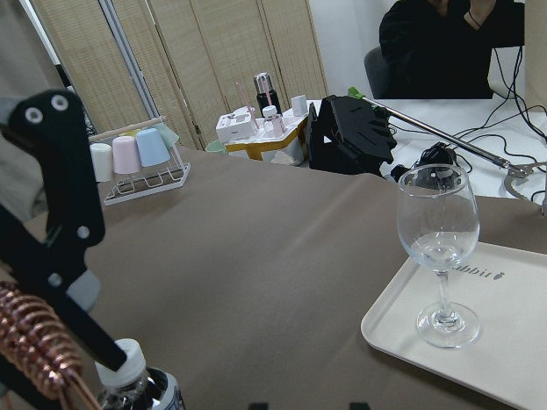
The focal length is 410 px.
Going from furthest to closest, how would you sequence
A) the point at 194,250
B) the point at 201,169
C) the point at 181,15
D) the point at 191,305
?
the point at 181,15 > the point at 201,169 > the point at 194,250 > the point at 191,305

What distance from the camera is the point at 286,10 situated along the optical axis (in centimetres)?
237.7

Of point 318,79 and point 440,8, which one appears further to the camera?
point 318,79

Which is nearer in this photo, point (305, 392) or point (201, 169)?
point (305, 392)

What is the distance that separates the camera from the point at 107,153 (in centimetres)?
103.4

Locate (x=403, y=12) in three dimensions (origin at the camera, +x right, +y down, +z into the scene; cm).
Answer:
(46.6, -69.0, 145.0)

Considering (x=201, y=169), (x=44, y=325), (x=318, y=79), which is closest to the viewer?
(x=44, y=325)

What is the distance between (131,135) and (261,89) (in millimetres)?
477

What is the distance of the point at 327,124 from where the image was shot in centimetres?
102.9

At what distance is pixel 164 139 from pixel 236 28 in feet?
4.388

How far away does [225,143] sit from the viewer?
4.083 ft

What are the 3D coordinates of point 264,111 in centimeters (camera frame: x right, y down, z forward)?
(-2.5, -26.8, 115.7)

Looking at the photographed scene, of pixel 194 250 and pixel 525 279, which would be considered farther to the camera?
pixel 194 250

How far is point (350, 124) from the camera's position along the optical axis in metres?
0.982

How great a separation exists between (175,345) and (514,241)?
49.8 centimetres

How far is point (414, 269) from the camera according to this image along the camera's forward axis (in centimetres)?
57.0

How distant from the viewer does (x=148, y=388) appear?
0.279 metres

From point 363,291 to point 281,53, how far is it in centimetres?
210.7

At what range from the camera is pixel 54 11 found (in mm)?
1580

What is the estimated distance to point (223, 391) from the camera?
490 millimetres

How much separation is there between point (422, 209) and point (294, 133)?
33.39 inches

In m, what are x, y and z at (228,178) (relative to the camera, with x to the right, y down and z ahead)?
(-0.114, -0.067, 1.037)

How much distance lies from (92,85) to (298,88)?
1.250 metres
